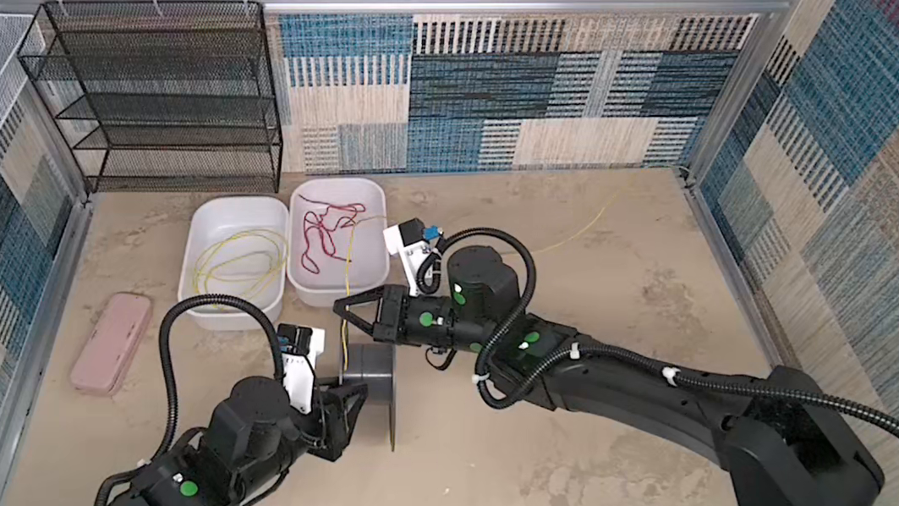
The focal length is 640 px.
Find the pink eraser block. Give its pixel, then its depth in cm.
(103, 364), 95.4 cm
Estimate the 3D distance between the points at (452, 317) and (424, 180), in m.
0.588
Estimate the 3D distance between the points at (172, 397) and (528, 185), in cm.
81.6
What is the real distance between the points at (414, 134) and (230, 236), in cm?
39.7
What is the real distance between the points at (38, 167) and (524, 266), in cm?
87.9
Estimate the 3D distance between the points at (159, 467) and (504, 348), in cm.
35.1
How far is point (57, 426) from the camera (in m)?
0.932
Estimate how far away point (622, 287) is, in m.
1.057
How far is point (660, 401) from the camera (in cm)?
52.5
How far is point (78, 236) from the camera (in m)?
1.184
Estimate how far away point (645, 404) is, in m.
0.542
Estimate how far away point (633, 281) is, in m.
1.087
